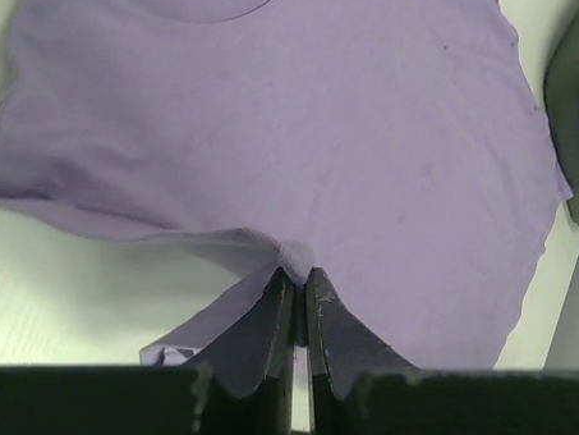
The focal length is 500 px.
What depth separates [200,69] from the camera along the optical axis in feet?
1.026

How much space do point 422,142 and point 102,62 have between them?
30.4cm

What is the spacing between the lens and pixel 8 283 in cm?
26.0

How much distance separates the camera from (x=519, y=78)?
58.3 cm

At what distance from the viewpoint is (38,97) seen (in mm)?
254

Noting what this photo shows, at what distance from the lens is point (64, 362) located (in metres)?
0.284

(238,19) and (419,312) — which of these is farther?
(419,312)

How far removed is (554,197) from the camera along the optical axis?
28.20 inches

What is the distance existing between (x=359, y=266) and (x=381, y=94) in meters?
0.150

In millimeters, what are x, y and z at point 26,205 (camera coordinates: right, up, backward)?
(-128, 6, -247)

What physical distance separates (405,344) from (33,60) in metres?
0.410

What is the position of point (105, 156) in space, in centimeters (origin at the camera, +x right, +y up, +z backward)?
(-10.2, 3.3, -28.0)

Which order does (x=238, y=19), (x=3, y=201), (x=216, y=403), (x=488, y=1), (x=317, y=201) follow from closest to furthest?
1. (x=216, y=403)
2. (x=3, y=201)
3. (x=238, y=19)
4. (x=317, y=201)
5. (x=488, y=1)

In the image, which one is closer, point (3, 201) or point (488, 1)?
point (3, 201)

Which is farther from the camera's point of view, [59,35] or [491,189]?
[491,189]

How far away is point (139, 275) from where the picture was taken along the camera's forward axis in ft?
1.000

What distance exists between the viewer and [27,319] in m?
0.268

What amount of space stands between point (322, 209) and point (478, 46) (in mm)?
267

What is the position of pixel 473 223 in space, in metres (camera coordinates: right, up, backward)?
(0.208, -0.007, -0.568)

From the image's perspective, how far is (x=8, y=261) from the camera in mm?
258

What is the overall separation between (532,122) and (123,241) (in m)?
0.548

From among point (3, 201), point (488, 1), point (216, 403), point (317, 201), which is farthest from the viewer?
point (488, 1)

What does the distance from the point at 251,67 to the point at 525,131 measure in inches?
16.96
